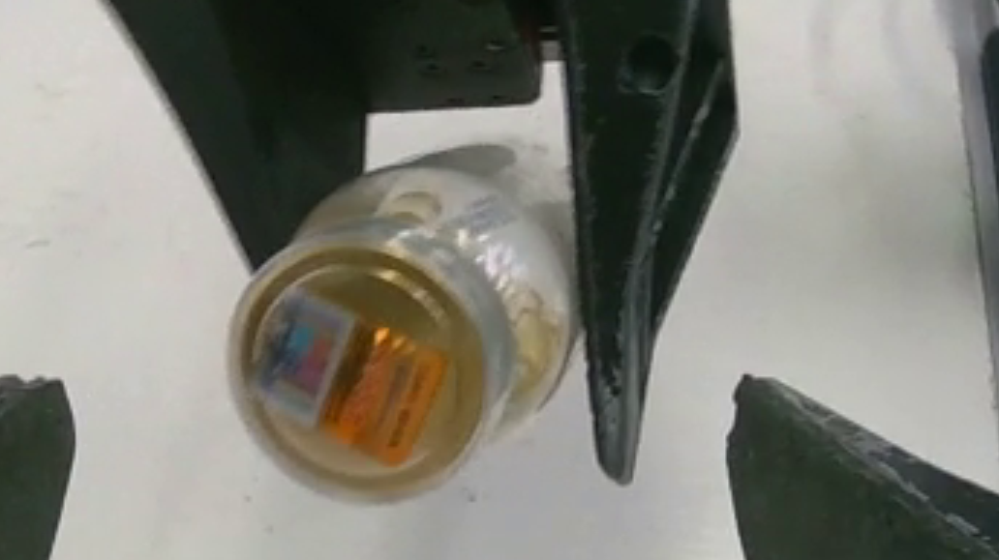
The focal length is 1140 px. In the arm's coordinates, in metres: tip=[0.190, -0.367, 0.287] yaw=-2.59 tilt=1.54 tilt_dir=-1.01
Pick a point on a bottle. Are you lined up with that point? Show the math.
Bottle: at (405, 332)
Spot straight below the gripper: (409, 451)
Error right in the image ≈ 0.002 m
Error up in the image ≈ 0.012 m
Image right, in the arm's axes = (cos(yaw), sin(yaw)) = (cos(-2.59), sin(-2.59)) = (-0.852, -0.524)
Image up, in the arm's axes = (-sin(yaw), cos(yaw)) = (0.524, -0.852)
Move = error right × image right + error up × image up = 0.002 × (-0.852, -0.524) + 0.012 × (0.524, -0.852) = (0.005, -0.011) m
Target = tip + move = (0.190, -0.367) + (0.005, -0.011) = (0.195, -0.378) m
Distance to move = √(0.005² + (-0.011)²) = 0.012 m
Lined up (within 0.02 m)? 0.012 < 0.02, so yes
